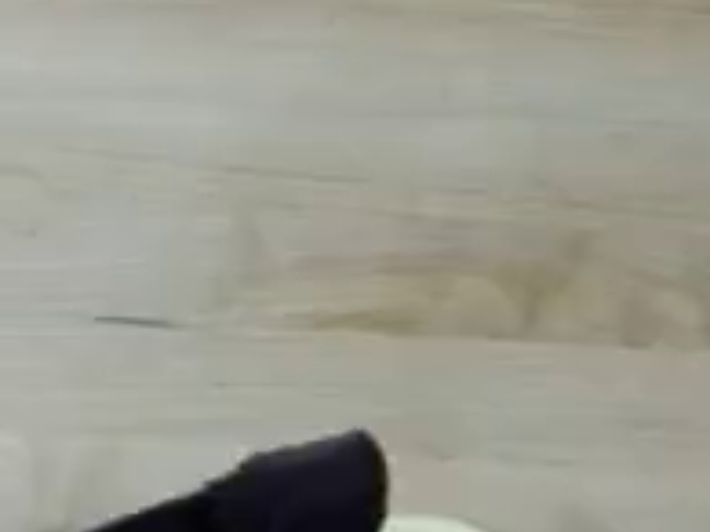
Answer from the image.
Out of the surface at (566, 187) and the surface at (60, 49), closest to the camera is the surface at (566, 187).
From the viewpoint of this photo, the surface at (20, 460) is 0.520 metres away.
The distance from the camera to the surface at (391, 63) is 0.550 metres.
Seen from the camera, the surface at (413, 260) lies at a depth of 0.513 metres.
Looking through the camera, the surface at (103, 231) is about 0.550 metres away.
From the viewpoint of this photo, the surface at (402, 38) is 0.554 metres away.
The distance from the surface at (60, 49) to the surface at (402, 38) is 0.139 metres.
